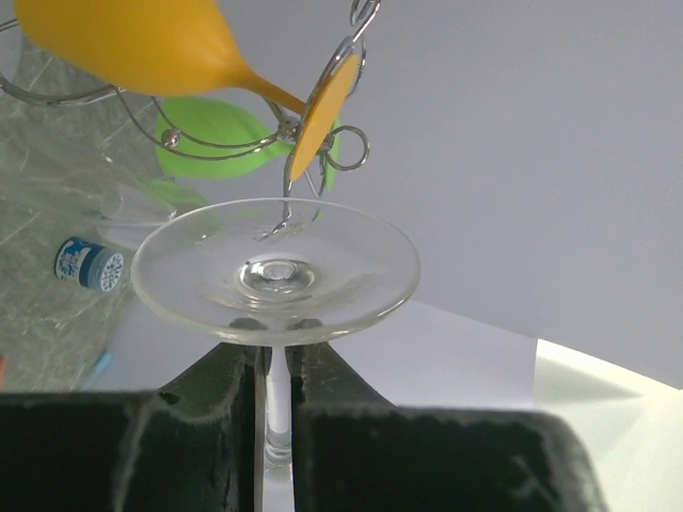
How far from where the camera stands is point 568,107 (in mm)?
618

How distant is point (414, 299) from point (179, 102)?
2.516ft

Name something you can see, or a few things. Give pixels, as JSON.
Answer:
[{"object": "stem", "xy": [276, 400]}, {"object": "wine glass", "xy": [274, 275]}]

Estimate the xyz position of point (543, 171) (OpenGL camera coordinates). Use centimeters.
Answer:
(29.8, 12.6, -70.8)

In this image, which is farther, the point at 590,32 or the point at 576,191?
the point at 576,191

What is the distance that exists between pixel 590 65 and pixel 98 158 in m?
0.65

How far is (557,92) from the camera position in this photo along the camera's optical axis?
605 millimetres

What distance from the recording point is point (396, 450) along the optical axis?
0.03m

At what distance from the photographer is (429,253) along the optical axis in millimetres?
932

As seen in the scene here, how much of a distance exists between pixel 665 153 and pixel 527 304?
0.43m

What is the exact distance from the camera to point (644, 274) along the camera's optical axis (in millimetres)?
832

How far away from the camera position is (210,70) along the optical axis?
0.797ft

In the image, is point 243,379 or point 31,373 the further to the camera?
point 31,373

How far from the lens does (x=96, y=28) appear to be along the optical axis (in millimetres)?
220

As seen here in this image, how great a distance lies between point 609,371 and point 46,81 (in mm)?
1225

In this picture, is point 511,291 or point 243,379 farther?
point 511,291

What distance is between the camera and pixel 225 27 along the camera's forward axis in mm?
243

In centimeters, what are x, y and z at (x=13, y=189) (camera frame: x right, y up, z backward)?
(-37.0, 7.6, -48.6)
